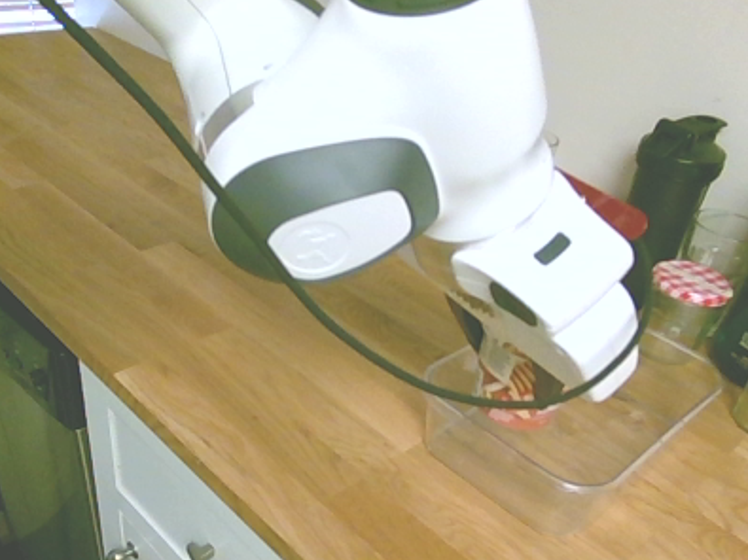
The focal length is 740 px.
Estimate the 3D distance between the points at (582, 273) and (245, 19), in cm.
21.9
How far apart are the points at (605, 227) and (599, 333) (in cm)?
5.7
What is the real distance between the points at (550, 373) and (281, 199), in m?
0.26
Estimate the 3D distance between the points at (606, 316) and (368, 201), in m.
0.16
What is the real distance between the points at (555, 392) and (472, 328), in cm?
7.8
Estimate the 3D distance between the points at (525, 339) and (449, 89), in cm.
19.3
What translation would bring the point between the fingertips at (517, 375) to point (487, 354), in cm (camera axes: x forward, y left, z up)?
1.2, 2.1, 1.7
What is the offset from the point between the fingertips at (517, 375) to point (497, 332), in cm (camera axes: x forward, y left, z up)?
-0.1, 1.7, 3.4
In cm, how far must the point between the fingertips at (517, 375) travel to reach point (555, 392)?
4.3
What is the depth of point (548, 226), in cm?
39.7
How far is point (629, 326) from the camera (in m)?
0.41
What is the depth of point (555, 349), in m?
0.44
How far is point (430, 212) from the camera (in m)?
0.36
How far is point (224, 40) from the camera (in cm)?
38.4
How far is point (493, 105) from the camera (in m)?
0.33
